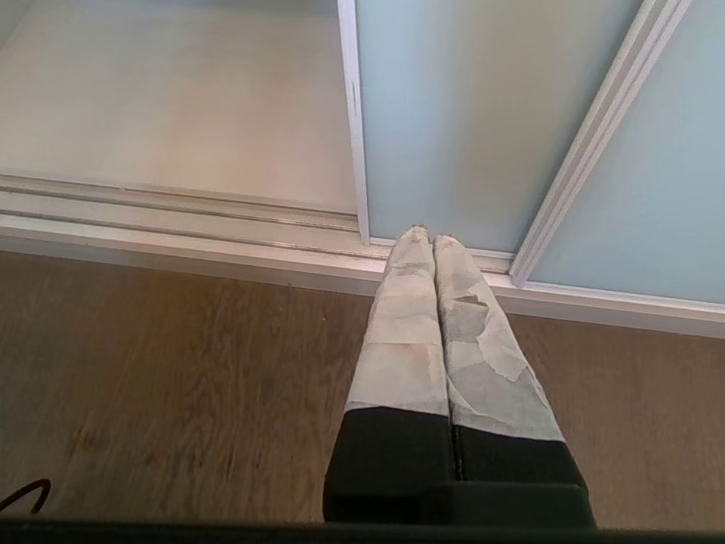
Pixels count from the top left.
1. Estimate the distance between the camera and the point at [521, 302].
719 mm
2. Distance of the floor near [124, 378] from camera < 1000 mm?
yes
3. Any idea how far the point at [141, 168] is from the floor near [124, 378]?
333 mm
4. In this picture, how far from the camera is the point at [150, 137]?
821 mm
